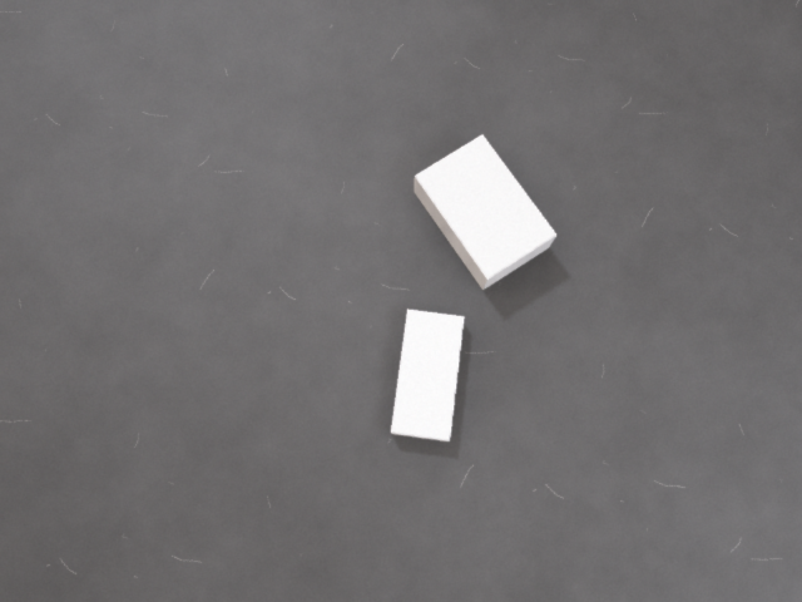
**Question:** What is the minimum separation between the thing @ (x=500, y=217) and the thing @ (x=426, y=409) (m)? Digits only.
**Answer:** 0.021

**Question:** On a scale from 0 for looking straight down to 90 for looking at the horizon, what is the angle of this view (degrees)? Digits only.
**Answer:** 14

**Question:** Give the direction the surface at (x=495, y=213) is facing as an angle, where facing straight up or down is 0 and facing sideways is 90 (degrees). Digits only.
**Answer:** 0

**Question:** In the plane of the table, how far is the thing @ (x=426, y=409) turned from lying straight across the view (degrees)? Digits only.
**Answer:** 82

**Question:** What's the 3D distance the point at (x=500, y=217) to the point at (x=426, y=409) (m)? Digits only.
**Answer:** 0.110

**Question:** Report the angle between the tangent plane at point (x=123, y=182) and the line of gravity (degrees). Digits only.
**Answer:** 90

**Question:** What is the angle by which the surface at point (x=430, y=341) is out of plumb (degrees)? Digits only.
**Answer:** 90

